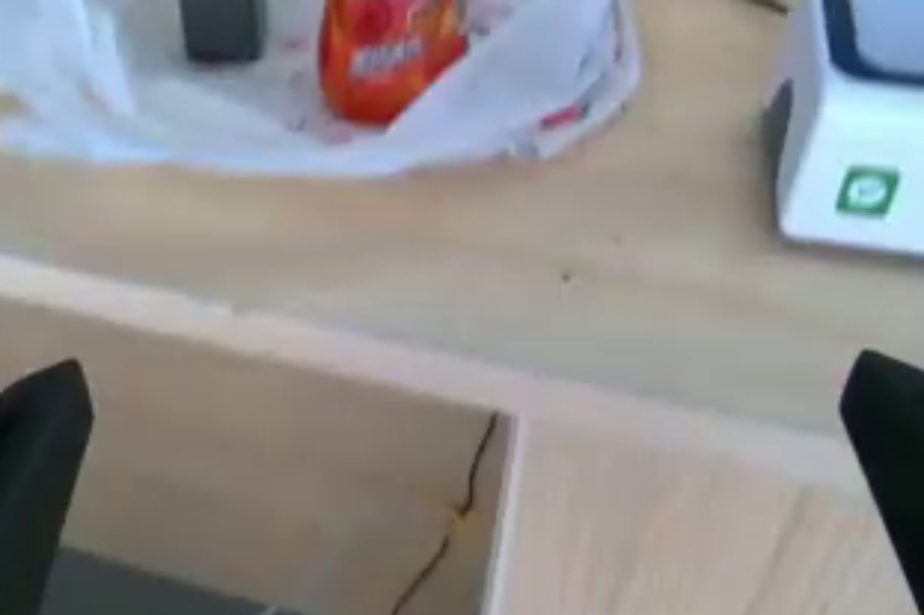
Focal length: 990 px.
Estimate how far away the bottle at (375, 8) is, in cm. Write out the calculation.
True span ≈ 5.4 cm
Endpoints: (328, 8), (462, 8)
Span in pixels = 462 − 328 = 134 px
Depth = focal length × true span / span in pixels = 990 × 5.4 / 134 = 39.9 cm
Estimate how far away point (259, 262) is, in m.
0.348
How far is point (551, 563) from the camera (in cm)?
37.3
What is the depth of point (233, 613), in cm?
137.1
